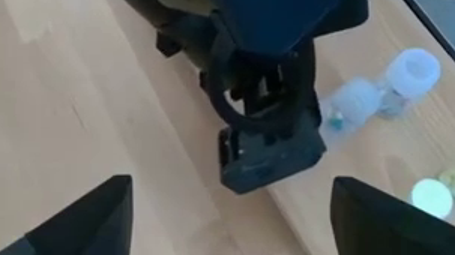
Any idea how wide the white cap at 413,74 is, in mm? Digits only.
35

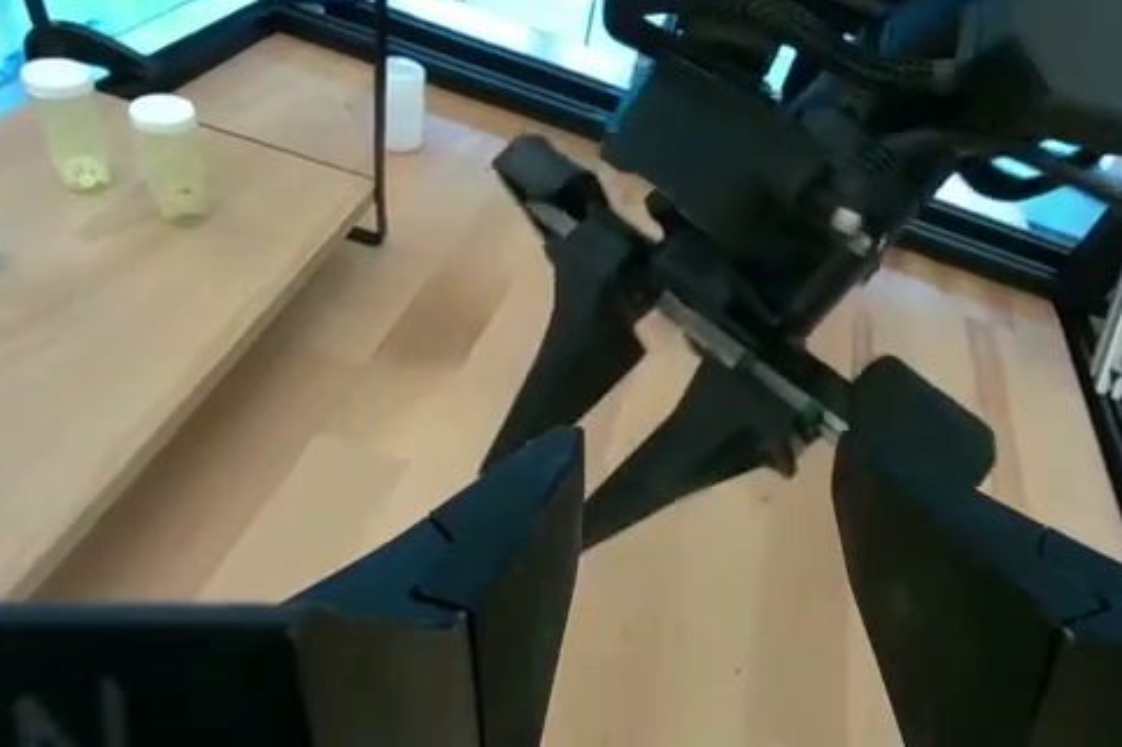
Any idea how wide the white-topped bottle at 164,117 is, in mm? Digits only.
28

